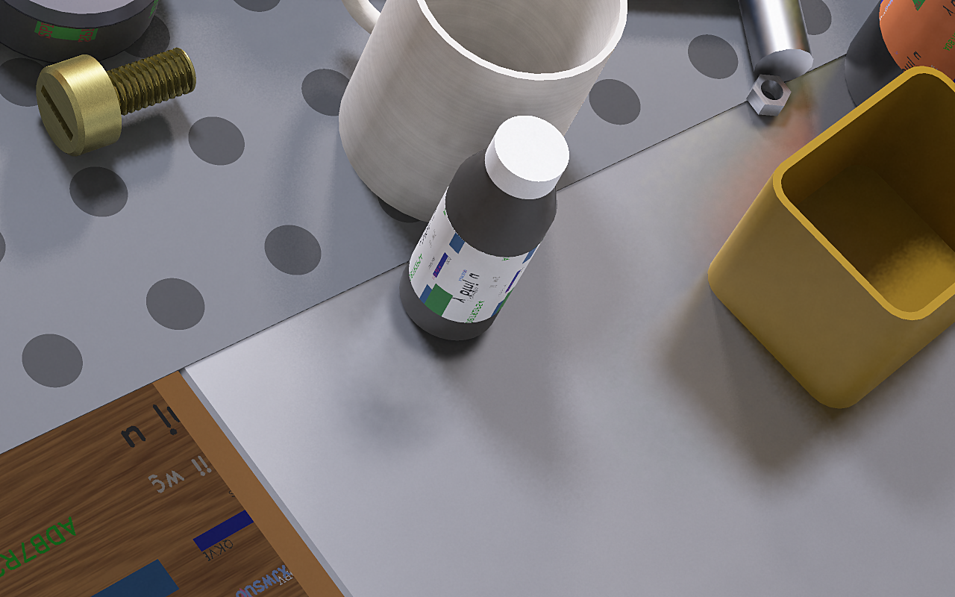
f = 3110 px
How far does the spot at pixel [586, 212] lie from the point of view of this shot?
1.33 m.
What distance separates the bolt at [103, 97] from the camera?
1.24 m.
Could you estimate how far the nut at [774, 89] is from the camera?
1.39 m.
